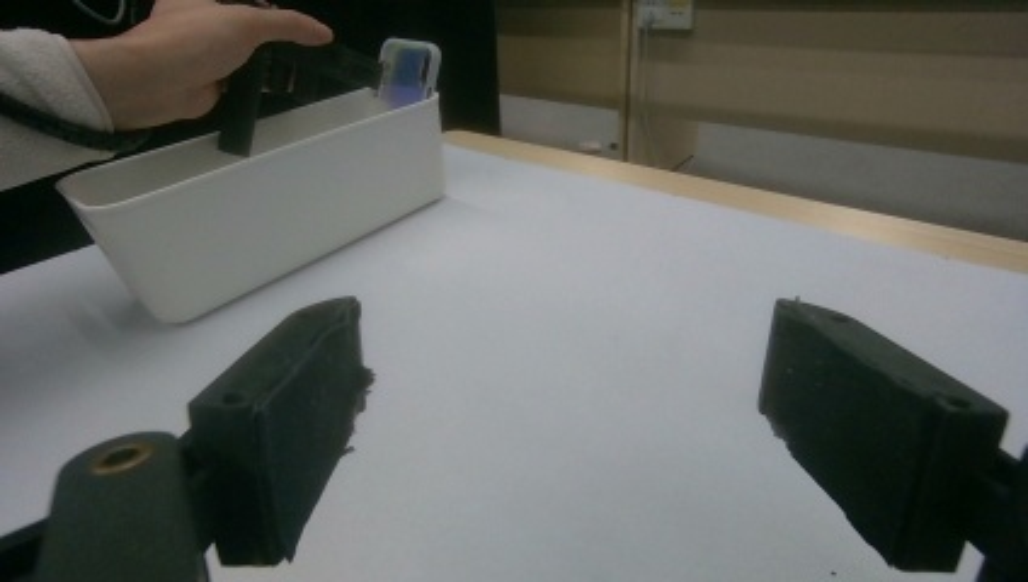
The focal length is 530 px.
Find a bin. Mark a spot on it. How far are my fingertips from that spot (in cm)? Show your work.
Where the fingertips would meet: pixel (554, 321), depth ≈ 11.2 cm
Bin: pixel (267, 204), depth ≈ 37.0 cm
Ahead = object depth - fingertip depth = 37.0 - 11.2 = 25.8 cm
Right of the fingertips ≈ -18.1 cm
Down from the fingertips ≈ -6.7 cm
Straight-line distance = √(ahead² + right² + down²) = √(25.8² + (-18.1)² + (-6.7)²) = 32.2 cm
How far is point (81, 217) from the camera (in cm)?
32.0
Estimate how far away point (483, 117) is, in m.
1.59
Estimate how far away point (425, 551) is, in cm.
21.5
